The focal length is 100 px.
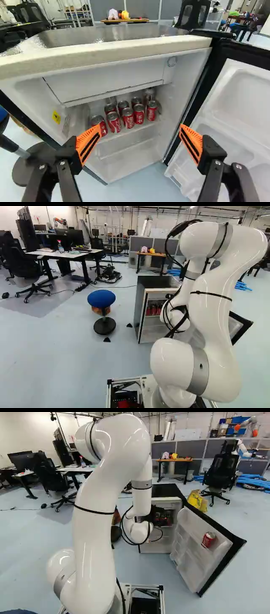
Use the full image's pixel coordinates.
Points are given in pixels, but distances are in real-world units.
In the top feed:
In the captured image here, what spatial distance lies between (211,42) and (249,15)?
5797mm

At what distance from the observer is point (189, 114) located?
38.1 cm

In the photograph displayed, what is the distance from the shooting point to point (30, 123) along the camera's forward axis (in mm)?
203

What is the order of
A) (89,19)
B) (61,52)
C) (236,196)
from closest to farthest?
(236,196), (61,52), (89,19)

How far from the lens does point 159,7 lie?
2358 mm

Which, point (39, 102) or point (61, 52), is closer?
point (61, 52)

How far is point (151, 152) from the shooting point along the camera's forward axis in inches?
30.73

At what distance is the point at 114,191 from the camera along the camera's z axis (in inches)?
24.06

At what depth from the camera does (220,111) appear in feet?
0.890

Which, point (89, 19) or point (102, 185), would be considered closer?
point (102, 185)

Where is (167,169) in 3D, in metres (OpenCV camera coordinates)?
(0.171, 0.387, 0.602)

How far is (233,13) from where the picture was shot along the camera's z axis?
11.829 ft

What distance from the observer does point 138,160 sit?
2.420 ft

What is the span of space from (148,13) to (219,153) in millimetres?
3246

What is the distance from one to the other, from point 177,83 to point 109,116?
0.310m

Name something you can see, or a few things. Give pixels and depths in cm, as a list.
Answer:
- shelf [134, 130]: 50.3 cm
- open fridge [106, 56]: 17.2 cm

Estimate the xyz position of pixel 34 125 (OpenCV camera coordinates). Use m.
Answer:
(-0.223, 0.044, 0.209)

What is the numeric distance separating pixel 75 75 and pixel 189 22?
178.2 centimetres
